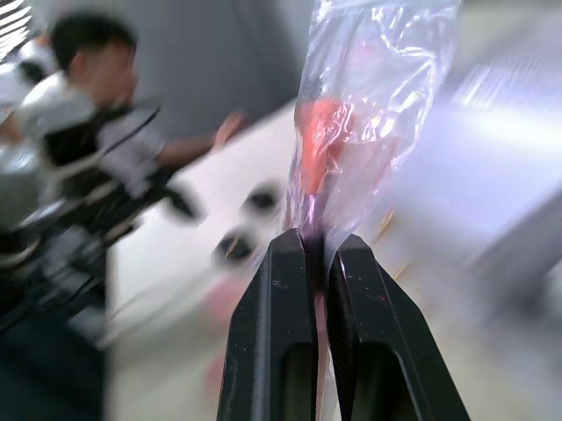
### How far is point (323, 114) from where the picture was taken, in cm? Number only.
9.7

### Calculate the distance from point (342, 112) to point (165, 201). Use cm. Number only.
25.7

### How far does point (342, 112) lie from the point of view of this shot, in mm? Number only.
95

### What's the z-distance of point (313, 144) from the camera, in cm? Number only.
9.6

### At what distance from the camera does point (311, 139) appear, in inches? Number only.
3.8

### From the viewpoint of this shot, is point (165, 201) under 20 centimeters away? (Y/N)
N

